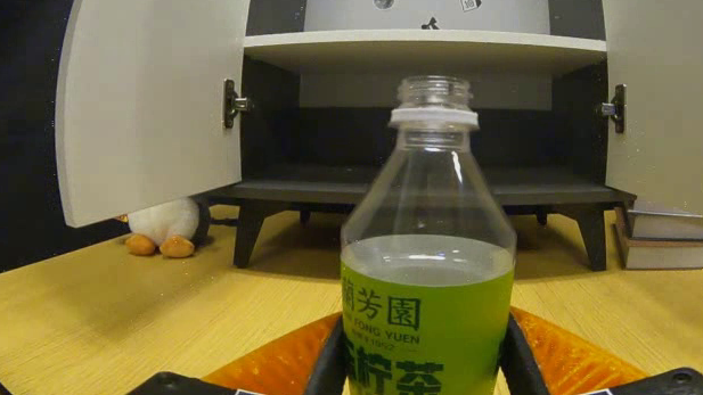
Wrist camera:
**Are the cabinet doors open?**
Yes, they're open

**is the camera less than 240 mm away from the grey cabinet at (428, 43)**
No

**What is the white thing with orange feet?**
A plush toy

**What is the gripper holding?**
A clear plastic bottle with a green label

